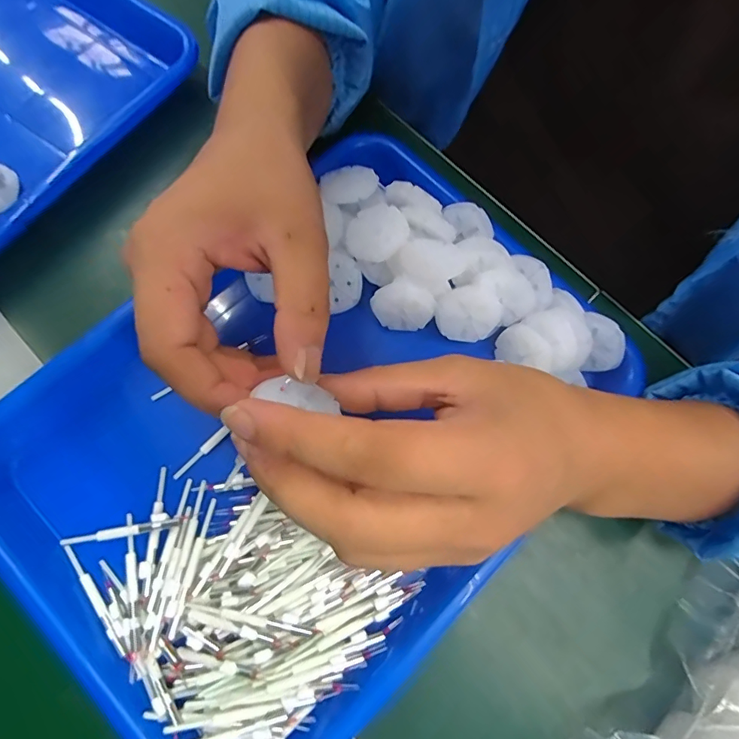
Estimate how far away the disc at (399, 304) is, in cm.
28.6
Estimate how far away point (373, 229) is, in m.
0.28
